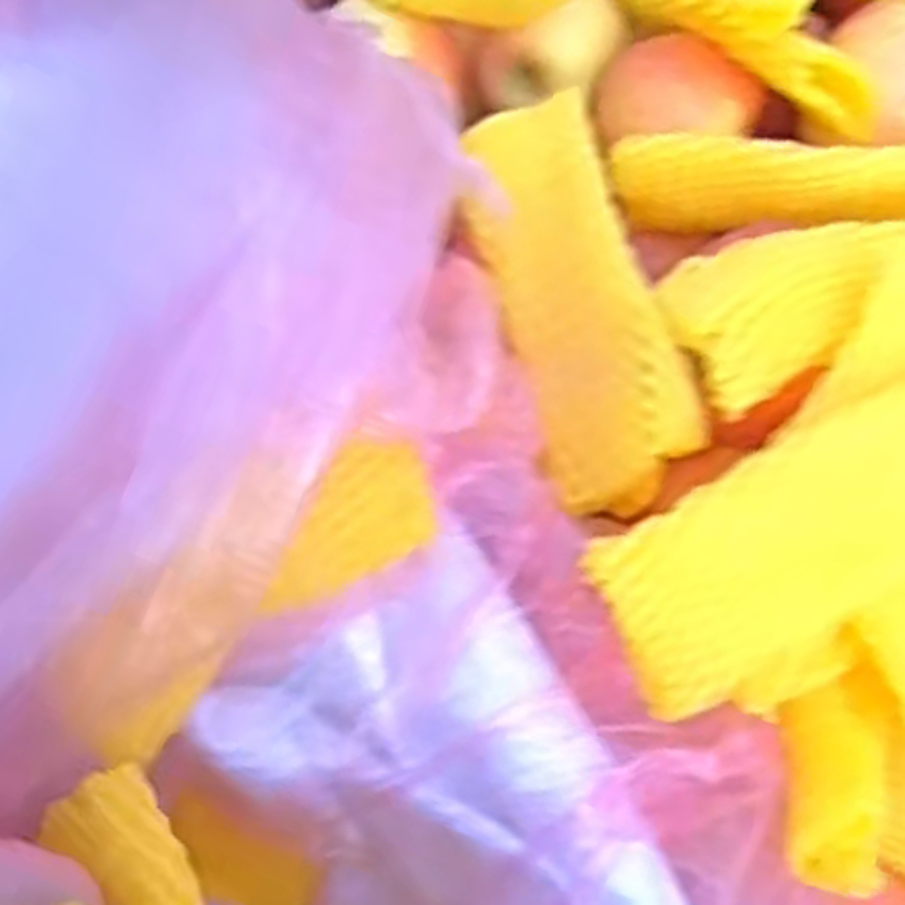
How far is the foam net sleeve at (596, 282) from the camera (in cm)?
47.0
